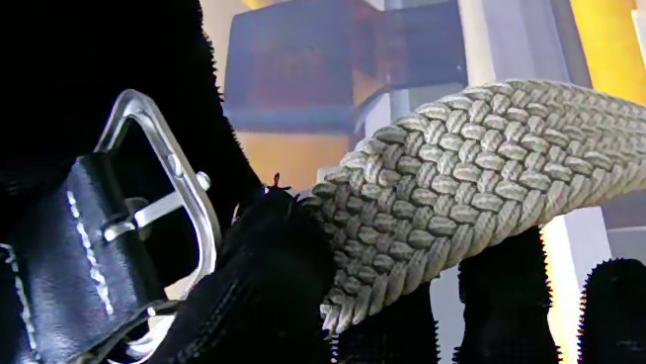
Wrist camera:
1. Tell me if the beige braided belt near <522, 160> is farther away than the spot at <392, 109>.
no
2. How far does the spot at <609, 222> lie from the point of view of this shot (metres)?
0.432 metres
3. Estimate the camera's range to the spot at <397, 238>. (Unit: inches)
4.2 inches
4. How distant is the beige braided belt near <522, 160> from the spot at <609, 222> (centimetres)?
38.5 centimetres
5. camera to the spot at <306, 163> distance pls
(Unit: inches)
20.7 inches
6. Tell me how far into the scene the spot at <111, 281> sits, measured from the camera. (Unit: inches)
4.7 inches
